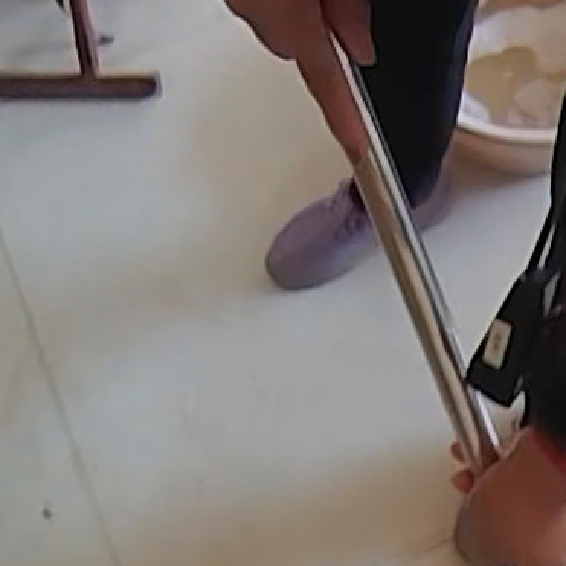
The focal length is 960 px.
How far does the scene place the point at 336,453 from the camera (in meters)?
1.101

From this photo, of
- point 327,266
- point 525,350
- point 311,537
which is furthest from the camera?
point 327,266

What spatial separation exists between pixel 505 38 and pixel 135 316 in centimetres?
61.2

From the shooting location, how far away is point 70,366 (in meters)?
1.212

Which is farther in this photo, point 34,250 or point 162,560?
point 34,250

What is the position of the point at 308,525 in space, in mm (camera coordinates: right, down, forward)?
(29, 277, 1071)

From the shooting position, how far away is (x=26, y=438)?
1163 mm

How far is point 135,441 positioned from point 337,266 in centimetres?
32.2

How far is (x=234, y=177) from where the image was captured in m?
1.278

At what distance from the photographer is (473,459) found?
54.4cm

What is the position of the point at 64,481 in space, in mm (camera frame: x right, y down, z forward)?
(-254, 234, 1130)

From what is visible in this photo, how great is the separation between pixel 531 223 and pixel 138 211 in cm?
51.3

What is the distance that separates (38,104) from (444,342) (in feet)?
3.318

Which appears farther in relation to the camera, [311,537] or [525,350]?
[311,537]

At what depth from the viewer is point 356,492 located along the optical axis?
107.8 centimetres

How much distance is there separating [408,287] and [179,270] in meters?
0.742

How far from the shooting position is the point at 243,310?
1.198 metres

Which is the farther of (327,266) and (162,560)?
(327,266)

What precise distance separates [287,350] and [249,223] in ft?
0.588

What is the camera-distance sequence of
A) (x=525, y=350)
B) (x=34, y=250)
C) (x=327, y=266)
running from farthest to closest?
1. (x=34, y=250)
2. (x=327, y=266)
3. (x=525, y=350)

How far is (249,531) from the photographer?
1.075 metres

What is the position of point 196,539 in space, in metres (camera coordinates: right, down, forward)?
(-0.098, 0.291, 1.074)

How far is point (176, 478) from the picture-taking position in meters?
1.118
